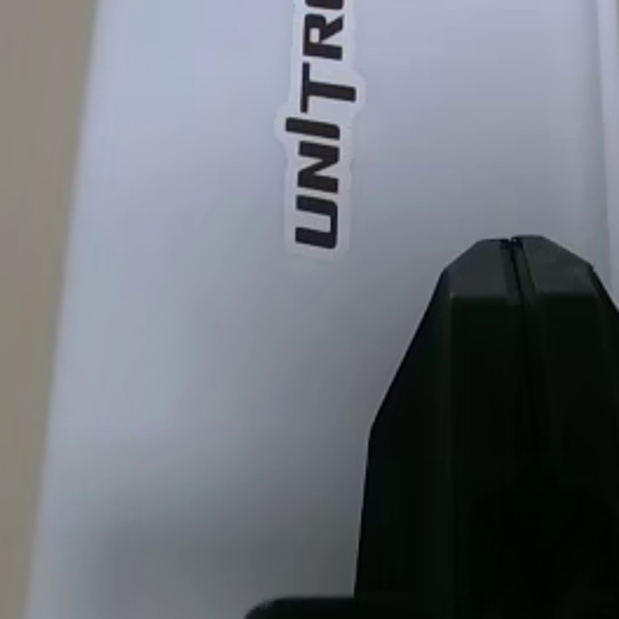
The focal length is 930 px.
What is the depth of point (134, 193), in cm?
13.9
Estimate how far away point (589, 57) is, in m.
0.150
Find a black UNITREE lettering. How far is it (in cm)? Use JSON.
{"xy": [315, 127], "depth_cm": 13.9}
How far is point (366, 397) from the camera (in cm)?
12.6
